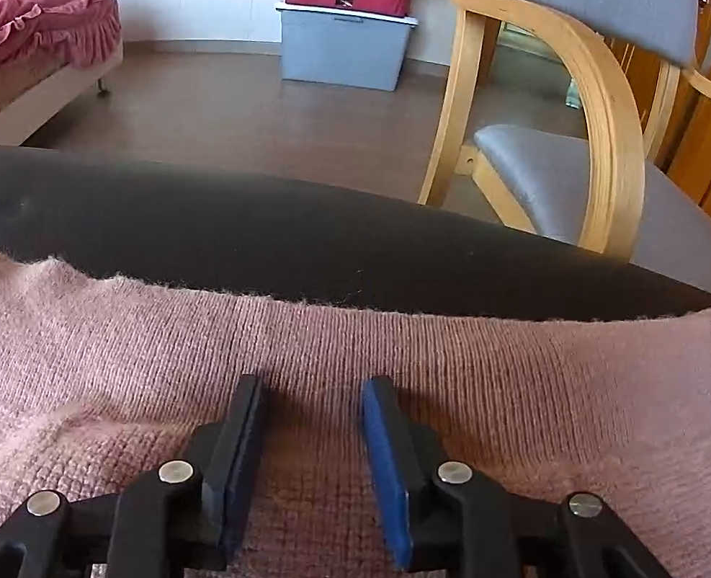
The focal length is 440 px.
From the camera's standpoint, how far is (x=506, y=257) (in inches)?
8.26

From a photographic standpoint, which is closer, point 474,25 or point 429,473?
point 429,473

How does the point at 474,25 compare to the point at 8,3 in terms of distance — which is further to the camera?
the point at 8,3

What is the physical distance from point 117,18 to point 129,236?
1646 millimetres

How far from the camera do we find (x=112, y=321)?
11.0 cm

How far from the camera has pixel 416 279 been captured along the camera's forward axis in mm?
190

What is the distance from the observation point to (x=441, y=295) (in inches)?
7.31

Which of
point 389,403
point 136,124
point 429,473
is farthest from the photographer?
point 136,124

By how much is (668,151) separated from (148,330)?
6.392 feet

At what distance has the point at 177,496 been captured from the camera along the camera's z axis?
0.062m

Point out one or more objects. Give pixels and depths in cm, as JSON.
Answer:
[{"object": "pink knitted sweater", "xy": [324, 416], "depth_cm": 10.5}]

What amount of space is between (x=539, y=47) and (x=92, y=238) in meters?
2.866

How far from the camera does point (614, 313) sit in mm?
192

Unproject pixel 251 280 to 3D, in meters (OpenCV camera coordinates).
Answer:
(-0.042, -0.003, 0.176)

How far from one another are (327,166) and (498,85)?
142.2cm

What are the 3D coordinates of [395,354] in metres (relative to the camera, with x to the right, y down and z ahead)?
(0.011, 0.018, 0.119)

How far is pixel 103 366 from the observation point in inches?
3.98

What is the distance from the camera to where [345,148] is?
1.340 meters
